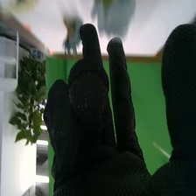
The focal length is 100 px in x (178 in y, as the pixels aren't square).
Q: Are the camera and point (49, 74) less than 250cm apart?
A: yes
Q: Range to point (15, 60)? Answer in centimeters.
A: 205.9cm
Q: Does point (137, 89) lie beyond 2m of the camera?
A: no
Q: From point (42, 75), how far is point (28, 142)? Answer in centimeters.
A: 99.3cm
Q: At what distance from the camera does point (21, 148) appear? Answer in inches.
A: 95.5in
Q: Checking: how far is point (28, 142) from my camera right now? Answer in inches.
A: 94.4in
